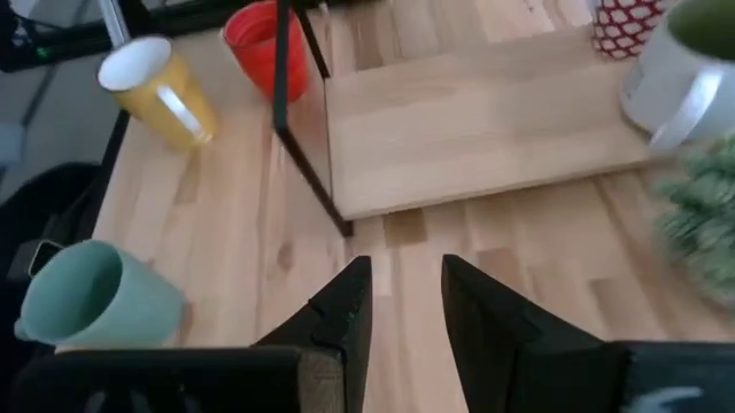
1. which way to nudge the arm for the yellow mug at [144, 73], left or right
left
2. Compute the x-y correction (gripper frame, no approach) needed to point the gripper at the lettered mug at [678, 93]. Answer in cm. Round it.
right by 23 centimetres, then up by 4 centimetres
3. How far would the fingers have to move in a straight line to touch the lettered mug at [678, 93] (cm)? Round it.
32 centimetres
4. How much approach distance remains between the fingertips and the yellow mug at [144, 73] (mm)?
349 millimetres
